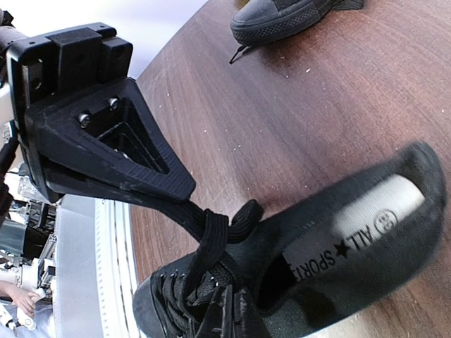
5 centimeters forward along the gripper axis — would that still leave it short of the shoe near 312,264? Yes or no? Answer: no
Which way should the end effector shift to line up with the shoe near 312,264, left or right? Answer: right
